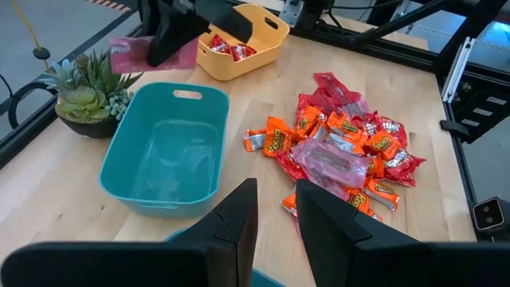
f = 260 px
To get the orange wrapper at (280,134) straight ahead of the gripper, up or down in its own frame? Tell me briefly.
Shift down.

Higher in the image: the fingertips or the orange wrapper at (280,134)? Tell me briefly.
The orange wrapper at (280,134) is higher in the image.

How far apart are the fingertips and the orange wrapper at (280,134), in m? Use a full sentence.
From the end effector fingertips to the orange wrapper at (280,134) it is 0.33 m.

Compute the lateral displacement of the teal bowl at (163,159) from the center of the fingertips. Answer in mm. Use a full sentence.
The left/right gap between the gripper fingers and the teal bowl at (163,159) measures 161 mm to the left.

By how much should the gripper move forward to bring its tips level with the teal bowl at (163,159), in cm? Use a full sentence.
Looking down the gripper's axis, the fingertips are behind the teal bowl at (163,159) by 28 cm.

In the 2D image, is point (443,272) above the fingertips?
No.

